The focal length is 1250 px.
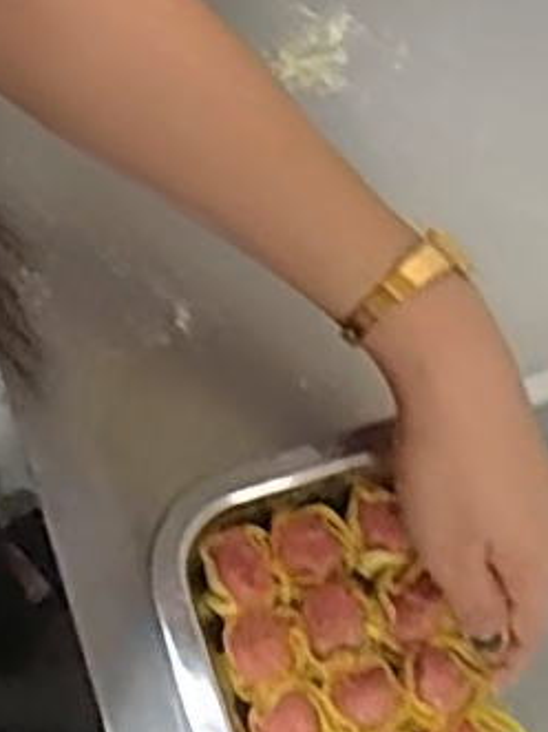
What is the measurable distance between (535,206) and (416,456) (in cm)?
20.9

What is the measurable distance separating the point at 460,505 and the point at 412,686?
97 mm

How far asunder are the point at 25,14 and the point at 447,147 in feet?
0.84

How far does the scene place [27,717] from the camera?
121.1cm

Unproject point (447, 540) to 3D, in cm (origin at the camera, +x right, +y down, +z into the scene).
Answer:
(5.8, 5.8, 42.8)

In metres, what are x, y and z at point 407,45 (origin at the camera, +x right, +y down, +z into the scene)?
(0.063, -0.152, 0.587)

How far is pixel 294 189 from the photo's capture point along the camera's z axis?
0.40 metres

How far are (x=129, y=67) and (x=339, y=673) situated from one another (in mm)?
238

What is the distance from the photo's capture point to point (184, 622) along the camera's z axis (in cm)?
47.4

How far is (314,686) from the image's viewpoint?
1.574ft

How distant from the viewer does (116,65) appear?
39.1cm

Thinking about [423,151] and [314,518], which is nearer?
[314,518]

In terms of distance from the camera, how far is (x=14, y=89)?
0.41 metres

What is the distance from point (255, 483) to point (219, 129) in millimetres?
150

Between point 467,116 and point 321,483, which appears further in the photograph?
point 467,116

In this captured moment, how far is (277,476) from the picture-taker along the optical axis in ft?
1.61

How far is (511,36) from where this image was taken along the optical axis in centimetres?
59.8

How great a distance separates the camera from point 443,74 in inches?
23.21

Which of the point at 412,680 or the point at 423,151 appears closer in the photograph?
the point at 412,680

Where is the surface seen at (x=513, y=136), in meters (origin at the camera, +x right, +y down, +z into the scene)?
(0.113, -0.109, 0.591)
